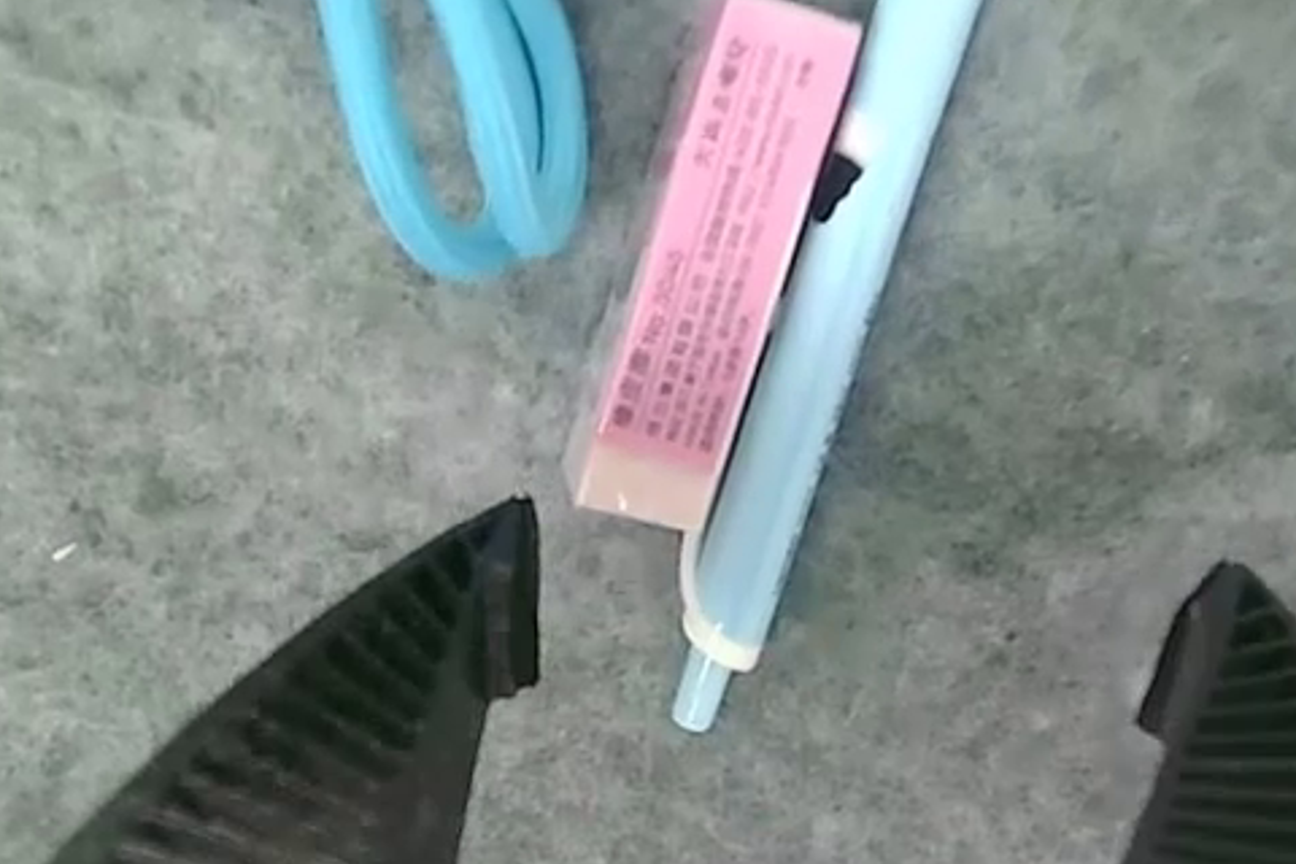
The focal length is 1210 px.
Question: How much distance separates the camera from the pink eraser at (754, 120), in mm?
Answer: 132

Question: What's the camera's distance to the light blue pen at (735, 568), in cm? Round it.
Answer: 15

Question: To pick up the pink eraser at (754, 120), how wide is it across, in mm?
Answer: 17

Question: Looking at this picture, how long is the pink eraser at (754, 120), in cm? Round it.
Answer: 6

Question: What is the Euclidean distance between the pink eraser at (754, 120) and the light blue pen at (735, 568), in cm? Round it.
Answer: 5

